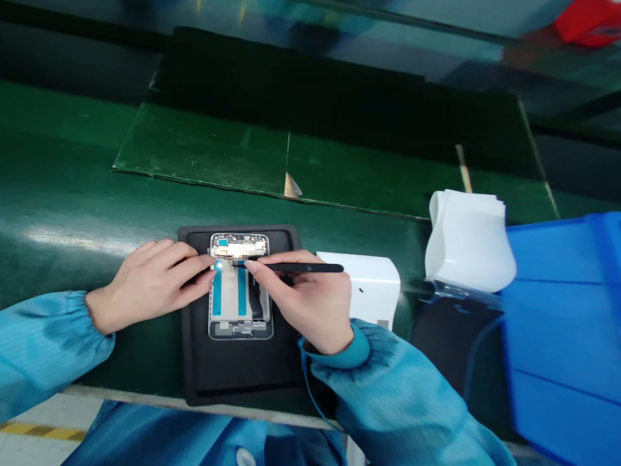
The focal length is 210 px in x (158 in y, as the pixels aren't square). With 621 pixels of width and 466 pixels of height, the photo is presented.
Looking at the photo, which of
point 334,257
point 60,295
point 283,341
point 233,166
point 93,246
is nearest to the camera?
point 60,295

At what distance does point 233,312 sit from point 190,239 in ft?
0.412

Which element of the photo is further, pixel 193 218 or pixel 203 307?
pixel 193 218

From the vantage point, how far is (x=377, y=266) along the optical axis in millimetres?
354

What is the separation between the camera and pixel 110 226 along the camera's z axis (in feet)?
0.598

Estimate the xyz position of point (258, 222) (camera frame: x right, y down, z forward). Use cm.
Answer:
(-6.5, -1.9, 29.5)

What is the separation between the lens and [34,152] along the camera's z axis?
14.4cm

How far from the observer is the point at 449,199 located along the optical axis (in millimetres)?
430

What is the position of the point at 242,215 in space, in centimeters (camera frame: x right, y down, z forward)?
(-8.6, -3.3, 28.5)

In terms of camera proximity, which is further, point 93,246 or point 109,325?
point 93,246

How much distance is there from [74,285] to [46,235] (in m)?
0.090

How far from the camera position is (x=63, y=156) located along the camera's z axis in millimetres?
164

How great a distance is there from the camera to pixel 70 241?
0.152 m

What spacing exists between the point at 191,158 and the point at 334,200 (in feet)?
0.739

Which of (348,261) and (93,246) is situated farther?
(348,261)

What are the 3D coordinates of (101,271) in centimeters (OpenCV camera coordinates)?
(-23.2, 6.5, 17.0)

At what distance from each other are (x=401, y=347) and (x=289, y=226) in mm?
180

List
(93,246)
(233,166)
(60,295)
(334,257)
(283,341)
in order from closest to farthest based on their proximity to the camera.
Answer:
(60,295) → (93,246) → (283,341) → (233,166) → (334,257)

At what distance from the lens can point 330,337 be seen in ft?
0.725

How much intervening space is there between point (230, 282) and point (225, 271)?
19 millimetres

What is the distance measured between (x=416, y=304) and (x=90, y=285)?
1.438ft

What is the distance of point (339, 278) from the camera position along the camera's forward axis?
21.8 cm

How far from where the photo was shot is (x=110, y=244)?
179 mm
